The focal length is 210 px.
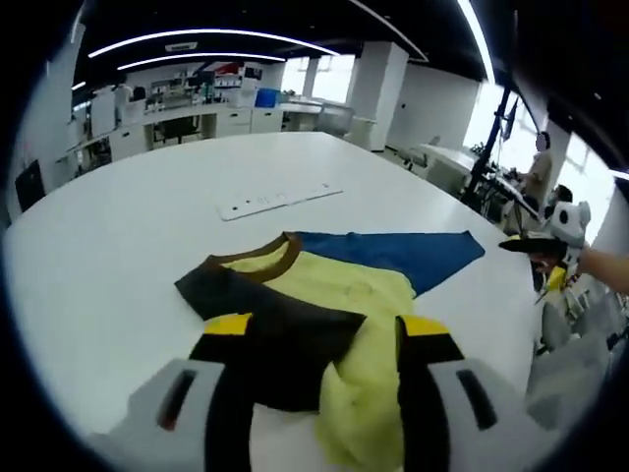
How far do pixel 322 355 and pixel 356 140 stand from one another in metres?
4.11

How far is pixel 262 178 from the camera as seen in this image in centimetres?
48.4

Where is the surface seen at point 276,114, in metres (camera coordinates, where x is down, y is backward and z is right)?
(-1.367, -2.121, -0.553)

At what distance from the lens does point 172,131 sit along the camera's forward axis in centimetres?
207.1

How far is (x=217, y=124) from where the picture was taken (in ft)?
5.73

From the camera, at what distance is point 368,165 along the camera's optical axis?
720 mm

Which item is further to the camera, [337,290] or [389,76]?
[389,76]

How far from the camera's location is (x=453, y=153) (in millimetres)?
2296

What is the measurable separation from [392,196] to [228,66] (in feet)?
22.78

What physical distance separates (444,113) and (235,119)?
14.650ft

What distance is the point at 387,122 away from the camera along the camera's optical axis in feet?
13.51

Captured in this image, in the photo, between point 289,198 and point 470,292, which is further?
point 289,198

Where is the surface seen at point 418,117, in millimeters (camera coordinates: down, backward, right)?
(-2786, -4168, 2315)

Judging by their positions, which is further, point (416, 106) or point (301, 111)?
point (416, 106)

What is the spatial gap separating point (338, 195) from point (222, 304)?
0.36 metres

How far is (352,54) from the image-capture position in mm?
4114

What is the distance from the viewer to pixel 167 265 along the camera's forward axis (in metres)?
0.23
